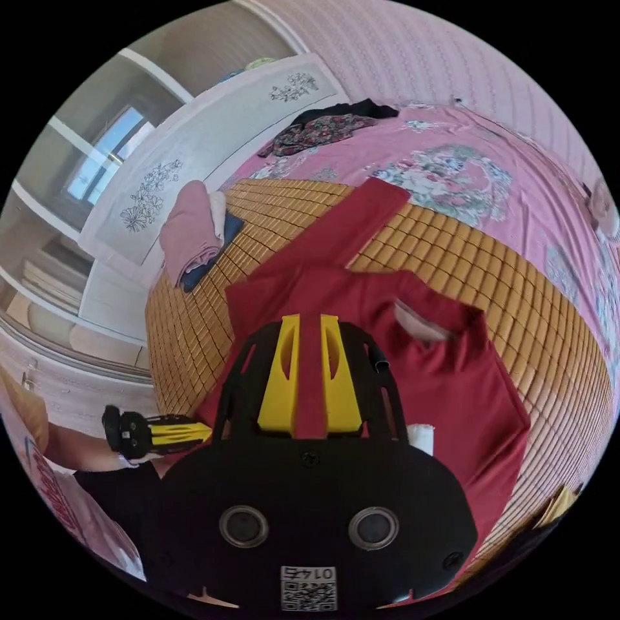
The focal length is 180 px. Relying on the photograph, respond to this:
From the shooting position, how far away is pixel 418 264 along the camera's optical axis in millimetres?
236

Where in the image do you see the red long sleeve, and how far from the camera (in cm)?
(465, 394), 15.4 cm

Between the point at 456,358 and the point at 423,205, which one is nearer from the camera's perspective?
the point at 456,358

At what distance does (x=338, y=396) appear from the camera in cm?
6.8

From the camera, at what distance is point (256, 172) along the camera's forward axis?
62.9 centimetres

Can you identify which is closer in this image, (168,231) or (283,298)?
(283,298)

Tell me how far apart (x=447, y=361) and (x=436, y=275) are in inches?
4.77

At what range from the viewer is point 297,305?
0.27 meters

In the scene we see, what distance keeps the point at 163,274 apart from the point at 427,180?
103.2 cm

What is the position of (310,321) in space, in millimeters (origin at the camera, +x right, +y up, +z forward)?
(0, -7, 258)

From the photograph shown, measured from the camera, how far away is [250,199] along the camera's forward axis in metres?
0.53

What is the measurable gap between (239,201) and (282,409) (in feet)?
2.35

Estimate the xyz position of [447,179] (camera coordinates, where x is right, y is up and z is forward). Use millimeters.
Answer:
(296, 297, 260)

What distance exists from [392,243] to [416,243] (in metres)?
0.04

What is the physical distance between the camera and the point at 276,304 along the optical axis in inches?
11.30

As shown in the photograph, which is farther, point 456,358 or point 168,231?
point 168,231

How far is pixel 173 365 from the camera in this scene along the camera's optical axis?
401mm

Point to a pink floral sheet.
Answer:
(451, 168)

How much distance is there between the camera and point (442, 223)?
23.7 cm
